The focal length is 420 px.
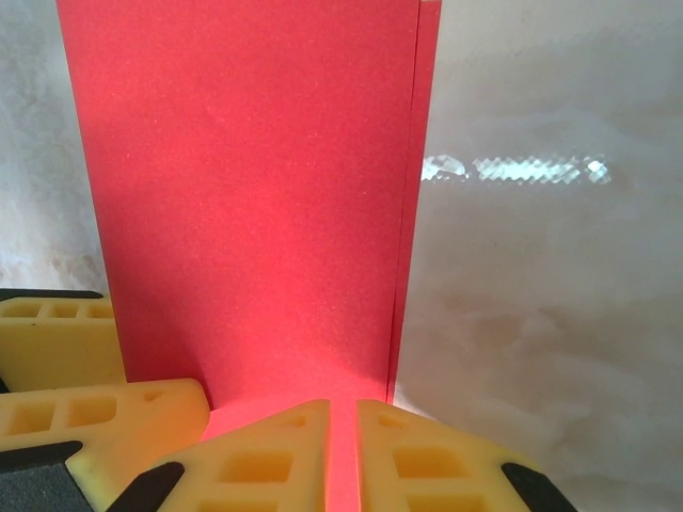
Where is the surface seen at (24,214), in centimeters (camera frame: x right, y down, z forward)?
(-15.8, -2.3, 20.7)

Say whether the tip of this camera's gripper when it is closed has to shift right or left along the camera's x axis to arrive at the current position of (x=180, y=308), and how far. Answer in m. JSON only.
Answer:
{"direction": "left", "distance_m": 0.041}

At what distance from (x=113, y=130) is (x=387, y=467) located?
0.281 ft

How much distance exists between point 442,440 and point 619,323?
35mm

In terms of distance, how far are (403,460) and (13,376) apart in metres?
0.114

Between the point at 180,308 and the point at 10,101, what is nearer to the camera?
the point at 180,308

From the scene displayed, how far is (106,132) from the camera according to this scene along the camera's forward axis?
0.090 meters

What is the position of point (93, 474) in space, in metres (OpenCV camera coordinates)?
(-0.049, 0.042, 0.081)

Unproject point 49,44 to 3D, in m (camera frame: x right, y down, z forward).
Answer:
(-0.104, -0.077, 0.148)

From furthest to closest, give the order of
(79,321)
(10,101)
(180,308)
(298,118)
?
1. (10,101)
2. (79,321)
3. (180,308)
4. (298,118)

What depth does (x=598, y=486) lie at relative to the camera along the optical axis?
0.078 metres

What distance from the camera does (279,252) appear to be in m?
0.093

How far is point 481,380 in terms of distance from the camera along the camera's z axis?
0.281 ft

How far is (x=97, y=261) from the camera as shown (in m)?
0.172

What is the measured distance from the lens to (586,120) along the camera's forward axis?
64mm

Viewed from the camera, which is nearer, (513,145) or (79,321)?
(513,145)

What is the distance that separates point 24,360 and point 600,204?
0.146m

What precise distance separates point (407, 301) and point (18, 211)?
0.708 feet

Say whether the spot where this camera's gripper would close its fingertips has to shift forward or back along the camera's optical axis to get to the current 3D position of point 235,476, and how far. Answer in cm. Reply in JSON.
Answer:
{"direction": "back", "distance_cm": 2.3}

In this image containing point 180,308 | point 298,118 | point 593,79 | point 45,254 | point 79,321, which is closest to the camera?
point 593,79

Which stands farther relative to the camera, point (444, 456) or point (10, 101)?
point (10, 101)

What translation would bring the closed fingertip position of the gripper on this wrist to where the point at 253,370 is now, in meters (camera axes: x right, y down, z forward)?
(-0.023, -0.008, 0.012)

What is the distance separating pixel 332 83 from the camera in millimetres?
79

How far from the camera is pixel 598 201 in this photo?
6.6cm

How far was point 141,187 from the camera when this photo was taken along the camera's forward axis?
0.093 meters

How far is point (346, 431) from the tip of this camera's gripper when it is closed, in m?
0.015
